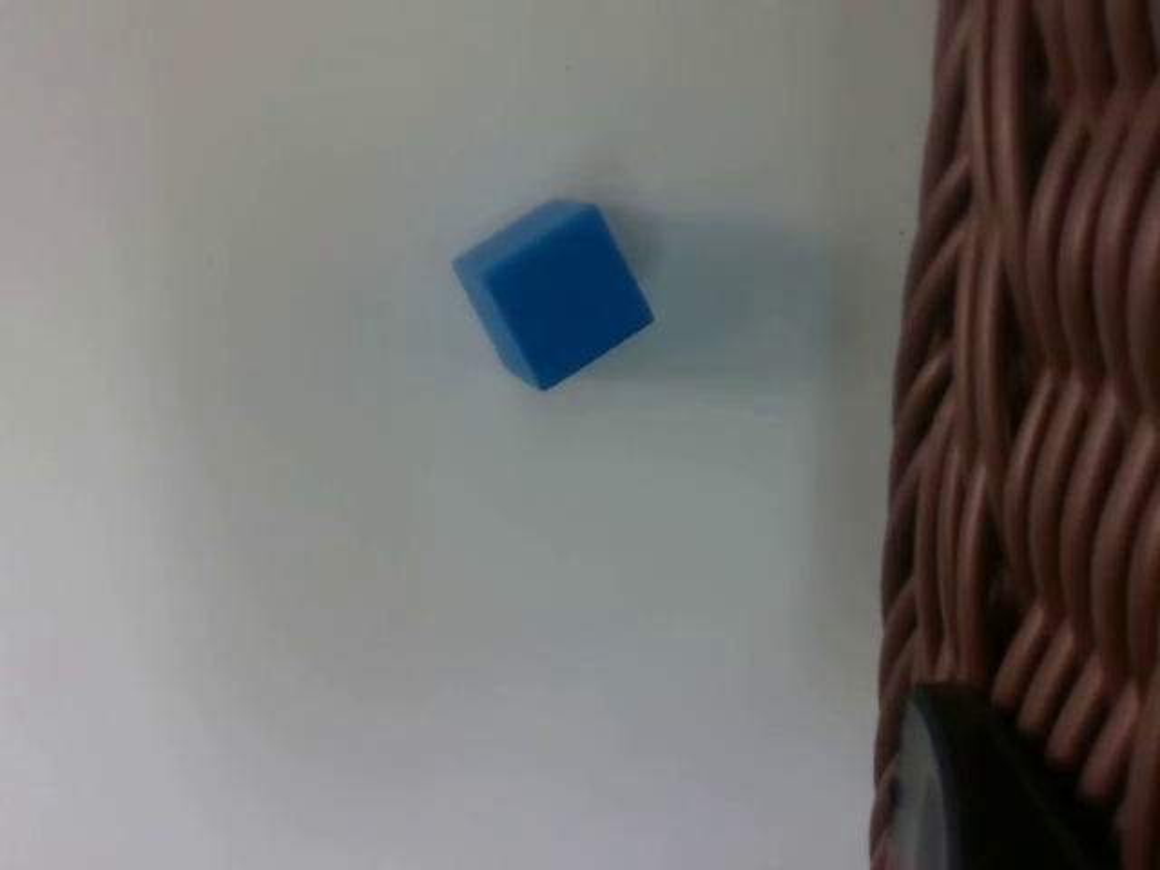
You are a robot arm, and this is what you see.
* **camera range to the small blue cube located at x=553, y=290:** 24cm
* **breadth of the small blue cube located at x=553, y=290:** 3cm
